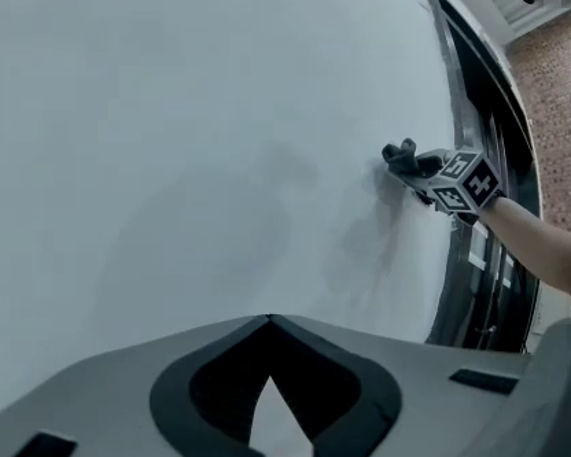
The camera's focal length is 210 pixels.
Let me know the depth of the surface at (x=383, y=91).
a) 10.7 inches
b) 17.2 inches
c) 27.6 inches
b)
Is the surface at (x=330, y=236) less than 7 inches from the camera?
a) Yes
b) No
b)
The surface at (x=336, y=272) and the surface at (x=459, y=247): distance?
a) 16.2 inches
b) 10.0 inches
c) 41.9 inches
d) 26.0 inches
a)
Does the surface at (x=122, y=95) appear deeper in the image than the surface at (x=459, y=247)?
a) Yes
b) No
b)
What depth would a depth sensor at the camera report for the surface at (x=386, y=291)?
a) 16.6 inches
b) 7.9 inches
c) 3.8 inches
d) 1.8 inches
a)
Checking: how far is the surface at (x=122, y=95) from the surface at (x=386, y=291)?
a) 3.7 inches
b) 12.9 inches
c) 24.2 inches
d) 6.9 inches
c)
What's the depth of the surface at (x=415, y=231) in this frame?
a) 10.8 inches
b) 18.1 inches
b)
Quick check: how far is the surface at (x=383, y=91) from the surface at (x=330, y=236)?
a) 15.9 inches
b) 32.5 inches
a)
